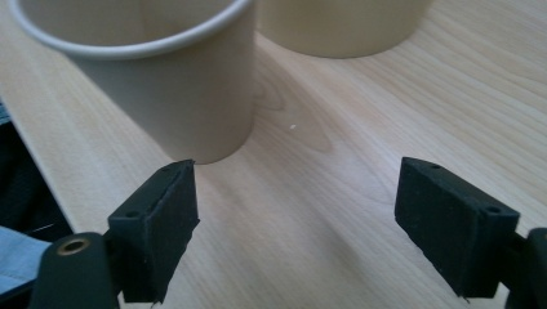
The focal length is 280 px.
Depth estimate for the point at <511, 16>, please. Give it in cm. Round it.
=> About 19 cm.
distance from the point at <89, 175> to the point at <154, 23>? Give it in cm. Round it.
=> Somewhere around 8 cm.
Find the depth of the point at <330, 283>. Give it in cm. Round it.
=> About 12 cm.
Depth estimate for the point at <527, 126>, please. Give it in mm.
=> Approximately 153 mm.
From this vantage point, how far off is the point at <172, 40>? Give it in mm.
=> The depth is 68 mm.
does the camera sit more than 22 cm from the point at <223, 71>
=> No
